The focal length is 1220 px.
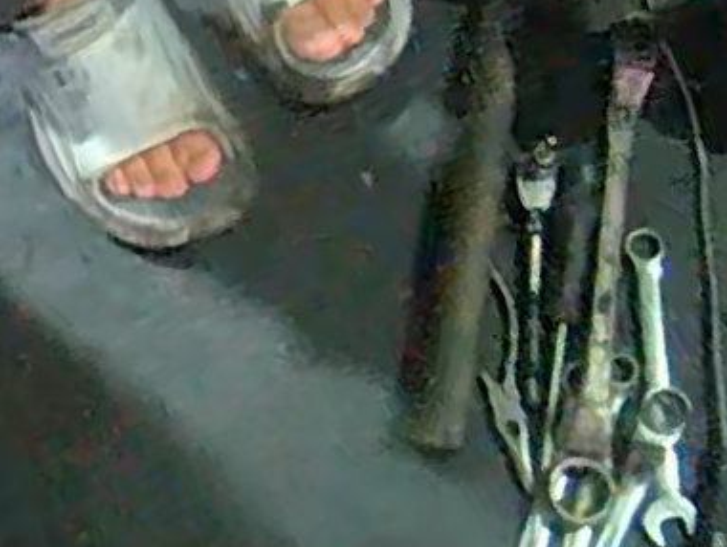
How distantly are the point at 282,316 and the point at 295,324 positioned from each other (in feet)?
0.037

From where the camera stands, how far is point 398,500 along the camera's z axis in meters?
0.822

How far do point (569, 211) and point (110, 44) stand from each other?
0.329m

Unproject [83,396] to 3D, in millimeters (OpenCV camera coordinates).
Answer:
(-190, 85, 855)

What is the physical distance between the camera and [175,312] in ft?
2.921

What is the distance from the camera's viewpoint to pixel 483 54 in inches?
36.00

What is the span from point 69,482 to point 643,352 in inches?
15.41

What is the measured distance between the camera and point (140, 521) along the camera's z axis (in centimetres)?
82.5

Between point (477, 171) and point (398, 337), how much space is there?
5.31 inches

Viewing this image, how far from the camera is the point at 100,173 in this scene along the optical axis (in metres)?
0.859

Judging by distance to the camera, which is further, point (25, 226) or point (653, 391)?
point (25, 226)

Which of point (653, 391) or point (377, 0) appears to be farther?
point (377, 0)

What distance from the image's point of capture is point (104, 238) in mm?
898

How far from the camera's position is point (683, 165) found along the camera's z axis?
862mm

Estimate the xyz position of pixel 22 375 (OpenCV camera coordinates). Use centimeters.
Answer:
(-22.7, 6.9, 84.4)

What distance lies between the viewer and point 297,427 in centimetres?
85.3

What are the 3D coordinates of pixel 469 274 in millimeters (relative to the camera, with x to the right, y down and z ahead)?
(75, 1, 859)

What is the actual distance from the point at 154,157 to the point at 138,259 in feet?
0.255

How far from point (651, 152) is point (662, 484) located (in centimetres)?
24.0

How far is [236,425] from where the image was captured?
2.818ft
